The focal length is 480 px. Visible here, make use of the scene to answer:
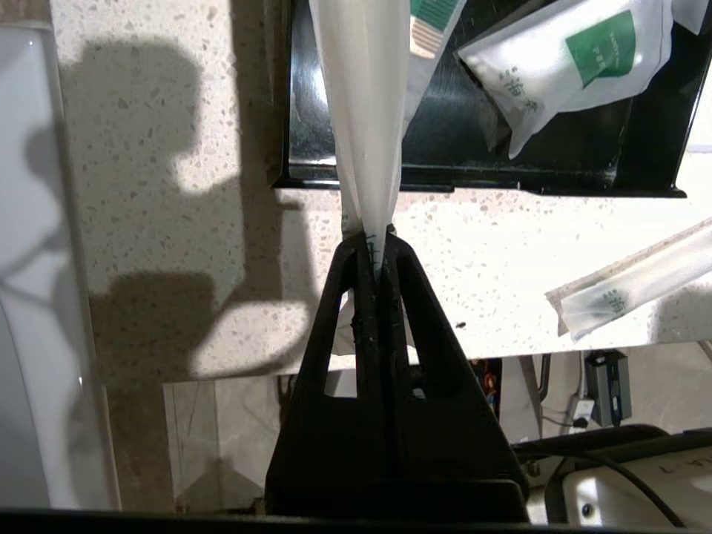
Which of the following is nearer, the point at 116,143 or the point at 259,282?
the point at 116,143

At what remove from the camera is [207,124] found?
24.1 centimetres

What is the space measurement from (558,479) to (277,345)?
278mm

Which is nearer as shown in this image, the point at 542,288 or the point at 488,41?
the point at 488,41

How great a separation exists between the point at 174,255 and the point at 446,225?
0.503 ft

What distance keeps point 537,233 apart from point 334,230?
12.4cm

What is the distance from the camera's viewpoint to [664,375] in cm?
146.0

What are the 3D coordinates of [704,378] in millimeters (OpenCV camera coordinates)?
(1041, 334, 1483)

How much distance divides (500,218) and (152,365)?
0.719ft

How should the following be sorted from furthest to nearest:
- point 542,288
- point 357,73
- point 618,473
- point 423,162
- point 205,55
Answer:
point 618,473, point 542,288, point 423,162, point 205,55, point 357,73

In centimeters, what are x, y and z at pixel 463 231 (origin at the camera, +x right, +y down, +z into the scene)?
(6.3, -2.1, 28.7)

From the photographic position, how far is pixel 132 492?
569 mm

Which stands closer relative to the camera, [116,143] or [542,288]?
[116,143]

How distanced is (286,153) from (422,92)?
0.077 m

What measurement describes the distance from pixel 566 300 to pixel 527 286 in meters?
0.024

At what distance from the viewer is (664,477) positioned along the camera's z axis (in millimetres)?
384

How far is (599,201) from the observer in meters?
0.300

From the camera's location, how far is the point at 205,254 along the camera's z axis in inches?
10.20

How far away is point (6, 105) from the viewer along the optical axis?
41.5cm

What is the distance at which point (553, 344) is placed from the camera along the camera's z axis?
321mm

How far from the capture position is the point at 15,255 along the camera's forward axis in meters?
0.439

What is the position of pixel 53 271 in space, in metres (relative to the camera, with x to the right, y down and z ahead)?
(-0.288, 0.004, 0.445)

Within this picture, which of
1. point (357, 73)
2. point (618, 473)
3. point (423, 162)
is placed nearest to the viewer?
point (357, 73)
